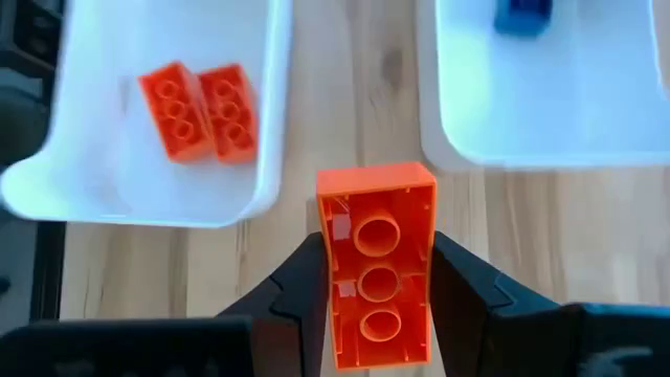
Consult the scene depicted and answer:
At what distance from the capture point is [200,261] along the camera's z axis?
0.802 ft

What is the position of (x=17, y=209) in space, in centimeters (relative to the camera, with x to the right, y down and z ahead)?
(-16.6, 1.0, 17.3)

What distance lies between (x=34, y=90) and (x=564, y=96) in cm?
39.9

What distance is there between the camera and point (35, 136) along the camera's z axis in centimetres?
25.5

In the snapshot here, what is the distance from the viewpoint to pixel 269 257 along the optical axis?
244mm

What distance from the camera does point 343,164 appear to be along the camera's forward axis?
0.251 metres

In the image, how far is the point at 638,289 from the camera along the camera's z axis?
9.38 inches

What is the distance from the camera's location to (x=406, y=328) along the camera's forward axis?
0.104 meters

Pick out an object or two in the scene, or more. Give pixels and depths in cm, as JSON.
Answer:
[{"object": "red brick", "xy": [374, 214], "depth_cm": 9.0}]

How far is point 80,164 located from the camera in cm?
21.6

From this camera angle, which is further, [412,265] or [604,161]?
[604,161]

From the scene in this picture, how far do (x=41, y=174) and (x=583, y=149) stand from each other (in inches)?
13.85

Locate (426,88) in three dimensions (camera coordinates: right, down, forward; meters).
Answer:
(0.059, -0.068, 0.227)

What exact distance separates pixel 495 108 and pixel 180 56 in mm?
243

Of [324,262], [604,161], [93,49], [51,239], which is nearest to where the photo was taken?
[324,262]

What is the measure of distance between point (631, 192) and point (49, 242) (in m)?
0.430

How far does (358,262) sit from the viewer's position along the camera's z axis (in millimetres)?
96

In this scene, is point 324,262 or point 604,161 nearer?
point 324,262
